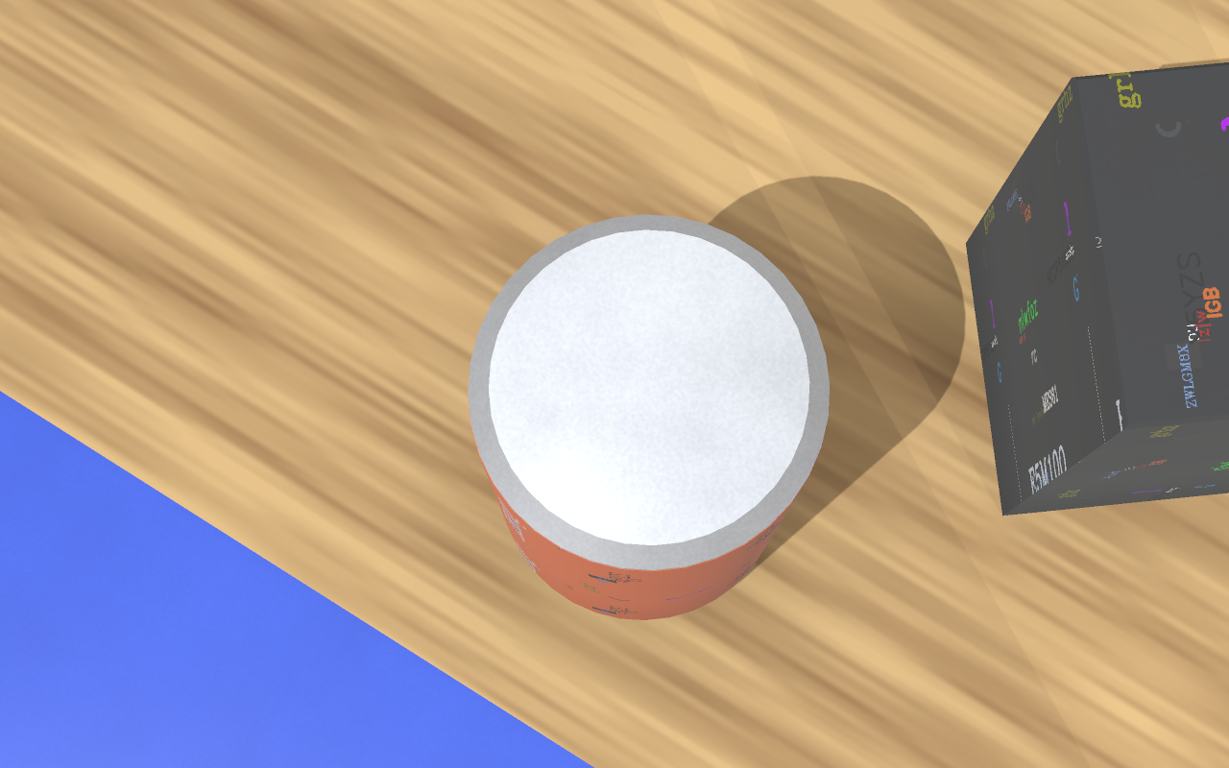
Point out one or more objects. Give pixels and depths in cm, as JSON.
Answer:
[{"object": "can", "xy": [647, 411], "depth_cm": 38.7}]

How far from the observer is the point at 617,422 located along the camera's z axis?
38.7 cm

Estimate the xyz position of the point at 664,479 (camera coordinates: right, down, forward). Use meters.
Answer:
(0.009, 0.017, 0.385)

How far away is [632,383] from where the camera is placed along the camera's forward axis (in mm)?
388

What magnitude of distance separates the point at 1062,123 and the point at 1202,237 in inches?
1.42

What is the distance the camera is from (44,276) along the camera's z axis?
51.7cm

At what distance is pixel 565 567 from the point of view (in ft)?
1.38

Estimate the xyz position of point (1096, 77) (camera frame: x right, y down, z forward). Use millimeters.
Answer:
(89, -57, 397)

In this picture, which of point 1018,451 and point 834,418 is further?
point 834,418

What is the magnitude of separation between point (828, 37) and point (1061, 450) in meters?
0.14

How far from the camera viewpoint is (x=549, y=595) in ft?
1.65

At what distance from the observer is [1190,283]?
389 mm

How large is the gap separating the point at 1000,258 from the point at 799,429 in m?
0.11

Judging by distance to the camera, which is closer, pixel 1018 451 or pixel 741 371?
pixel 741 371

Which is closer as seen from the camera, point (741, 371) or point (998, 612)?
point (741, 371)

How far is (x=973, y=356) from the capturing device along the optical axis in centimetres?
51.3

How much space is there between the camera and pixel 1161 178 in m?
0.39

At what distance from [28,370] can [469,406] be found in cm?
16.7
